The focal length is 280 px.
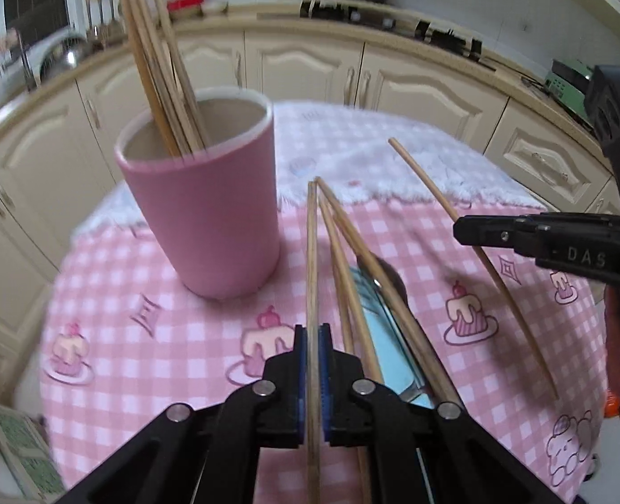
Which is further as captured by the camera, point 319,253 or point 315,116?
point 315,116

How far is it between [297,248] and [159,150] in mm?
120

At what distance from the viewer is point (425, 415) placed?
0.069 metres

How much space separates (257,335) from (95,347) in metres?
0.124

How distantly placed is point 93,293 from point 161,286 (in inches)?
2.60

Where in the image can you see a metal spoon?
(398,280)

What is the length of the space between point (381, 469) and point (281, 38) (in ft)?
3.078

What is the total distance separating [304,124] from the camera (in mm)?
316

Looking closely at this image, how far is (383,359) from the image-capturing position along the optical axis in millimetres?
155

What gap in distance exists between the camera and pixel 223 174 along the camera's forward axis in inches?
4.18

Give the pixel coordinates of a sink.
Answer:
[2,116]

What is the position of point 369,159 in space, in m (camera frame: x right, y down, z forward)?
(0.063, -0.099, 0.280)

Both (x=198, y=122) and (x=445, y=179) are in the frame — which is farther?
(x=445, y=179)

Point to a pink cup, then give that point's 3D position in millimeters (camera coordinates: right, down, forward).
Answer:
(203, 214), at (-48, -17, 117)

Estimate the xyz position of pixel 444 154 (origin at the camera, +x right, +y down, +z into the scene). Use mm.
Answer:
(169, -124, 305)

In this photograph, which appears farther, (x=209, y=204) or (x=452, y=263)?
(x=452, y=263)

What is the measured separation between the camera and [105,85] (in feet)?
2.128

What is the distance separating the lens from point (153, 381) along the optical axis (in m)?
0.139

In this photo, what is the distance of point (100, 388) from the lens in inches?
5.05

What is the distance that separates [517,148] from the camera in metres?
0.569
